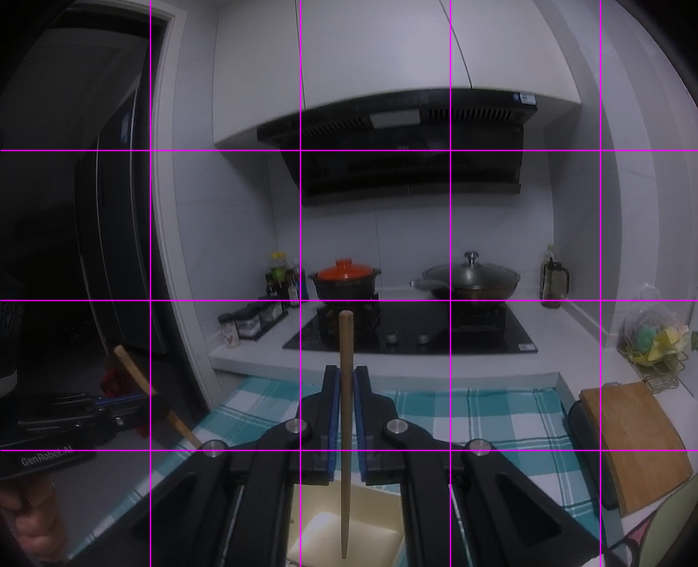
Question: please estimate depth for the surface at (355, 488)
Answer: 10.8 inches

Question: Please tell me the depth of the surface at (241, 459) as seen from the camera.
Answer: 2.6 inches

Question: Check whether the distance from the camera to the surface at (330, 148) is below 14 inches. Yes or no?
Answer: no

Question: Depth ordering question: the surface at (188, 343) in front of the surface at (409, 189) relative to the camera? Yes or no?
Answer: yes

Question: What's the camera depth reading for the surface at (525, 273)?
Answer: 37.4 inches

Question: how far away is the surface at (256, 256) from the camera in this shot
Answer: 42.2 inches

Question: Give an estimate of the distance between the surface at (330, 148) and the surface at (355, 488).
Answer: 37.8 inches

